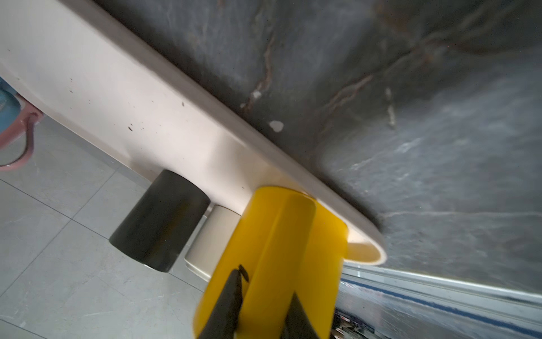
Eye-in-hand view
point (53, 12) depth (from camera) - 98 millimeters
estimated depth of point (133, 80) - 115 millimeters
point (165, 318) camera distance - 624 millimeters
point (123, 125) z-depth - 192 millimeters
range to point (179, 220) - 233 millimeters
